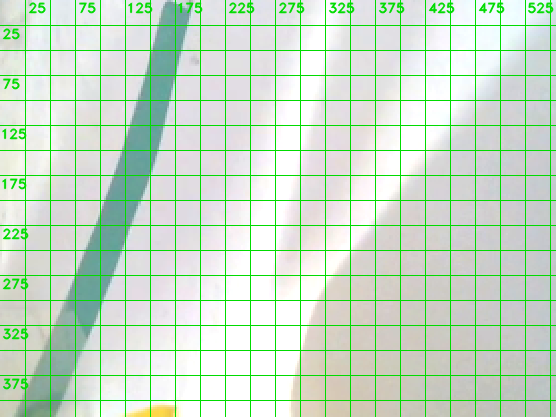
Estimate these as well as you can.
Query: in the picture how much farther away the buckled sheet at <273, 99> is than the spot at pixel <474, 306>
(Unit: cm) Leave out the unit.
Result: 5.8
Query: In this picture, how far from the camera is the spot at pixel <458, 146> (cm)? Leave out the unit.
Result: 12.6
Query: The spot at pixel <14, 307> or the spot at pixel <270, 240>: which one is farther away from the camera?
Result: spot at pixel <14, 307>
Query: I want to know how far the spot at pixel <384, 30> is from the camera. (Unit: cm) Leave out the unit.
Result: 14.7
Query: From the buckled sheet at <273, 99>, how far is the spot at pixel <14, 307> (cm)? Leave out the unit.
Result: 23.2
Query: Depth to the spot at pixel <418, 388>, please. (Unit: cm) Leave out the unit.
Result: 12.1
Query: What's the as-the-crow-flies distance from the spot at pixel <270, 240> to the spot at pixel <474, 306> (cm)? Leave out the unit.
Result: 6.5
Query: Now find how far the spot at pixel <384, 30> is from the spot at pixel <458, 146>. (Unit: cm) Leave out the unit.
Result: 4.1
